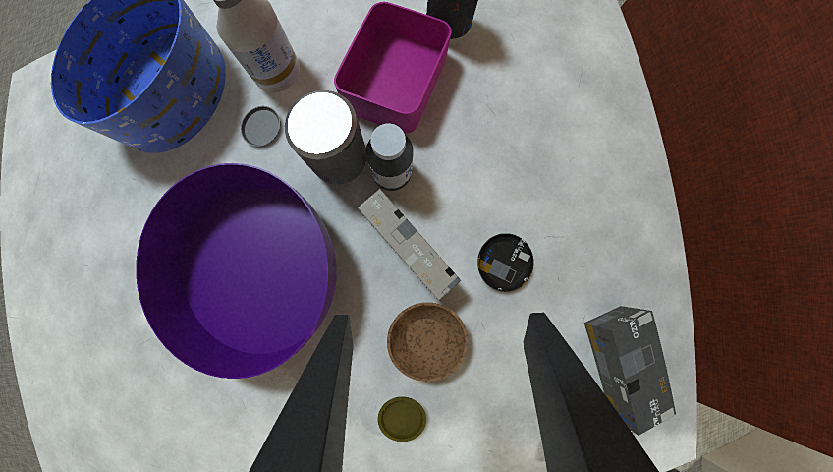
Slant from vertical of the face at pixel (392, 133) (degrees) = 90°
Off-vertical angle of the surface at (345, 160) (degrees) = 0°
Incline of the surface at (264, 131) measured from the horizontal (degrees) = 0°
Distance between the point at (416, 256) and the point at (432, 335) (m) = 0.11 metres
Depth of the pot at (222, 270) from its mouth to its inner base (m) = 0.09 metres
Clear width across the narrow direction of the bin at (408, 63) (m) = 0.09 metres
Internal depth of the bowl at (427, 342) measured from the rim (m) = 0.03 metres
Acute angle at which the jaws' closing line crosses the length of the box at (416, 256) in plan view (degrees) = 49°
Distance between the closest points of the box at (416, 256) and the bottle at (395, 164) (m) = 0.01 metres
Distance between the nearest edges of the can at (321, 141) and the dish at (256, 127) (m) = 0.05 metres
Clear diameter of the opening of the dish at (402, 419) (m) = 0.05 metres
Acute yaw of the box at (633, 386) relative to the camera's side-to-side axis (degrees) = 70°
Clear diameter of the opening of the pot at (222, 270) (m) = 0.21 metres
